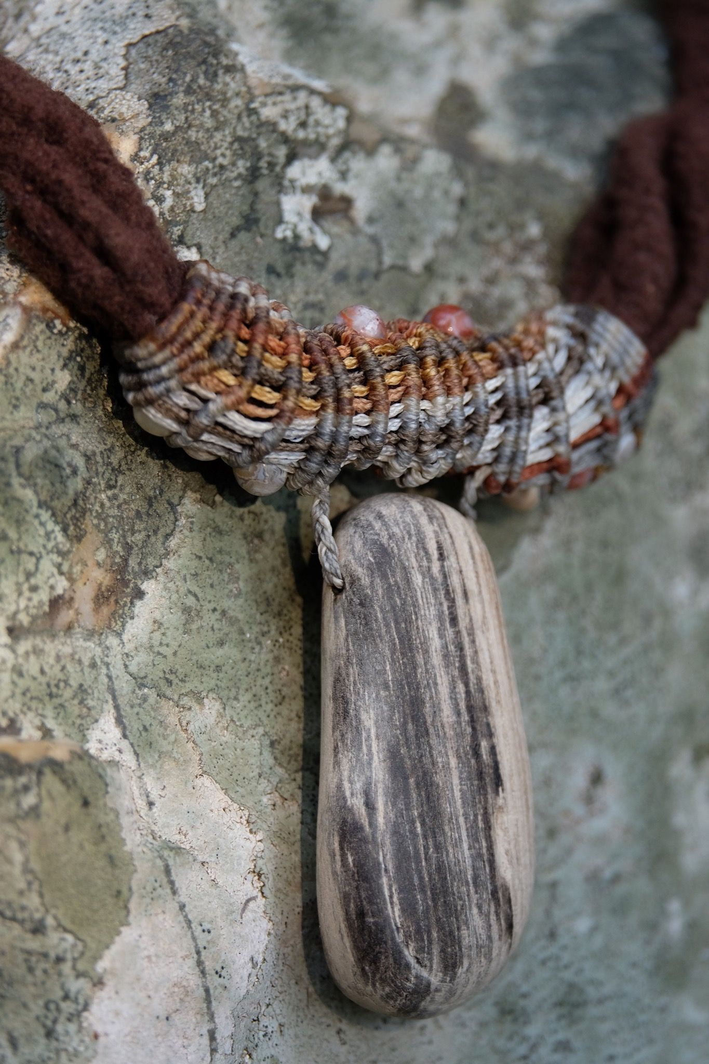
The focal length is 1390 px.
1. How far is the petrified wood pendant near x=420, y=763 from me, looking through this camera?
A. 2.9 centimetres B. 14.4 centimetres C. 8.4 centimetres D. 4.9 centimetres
B
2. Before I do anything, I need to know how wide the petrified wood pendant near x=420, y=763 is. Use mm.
21 millimetres
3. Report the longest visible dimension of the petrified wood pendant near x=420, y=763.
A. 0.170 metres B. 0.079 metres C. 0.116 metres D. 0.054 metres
D
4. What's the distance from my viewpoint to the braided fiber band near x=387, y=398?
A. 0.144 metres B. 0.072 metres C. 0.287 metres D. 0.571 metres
A
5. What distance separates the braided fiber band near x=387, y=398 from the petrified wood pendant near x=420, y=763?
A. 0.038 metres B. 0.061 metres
A
